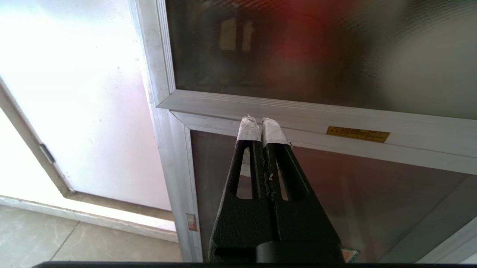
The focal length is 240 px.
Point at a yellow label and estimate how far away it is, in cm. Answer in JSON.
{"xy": [357, 134], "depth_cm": 36.4}
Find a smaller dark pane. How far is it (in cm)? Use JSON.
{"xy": [373, 193], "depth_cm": 44.4}
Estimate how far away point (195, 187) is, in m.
0.53
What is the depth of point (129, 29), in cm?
56.0
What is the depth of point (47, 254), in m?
1.07
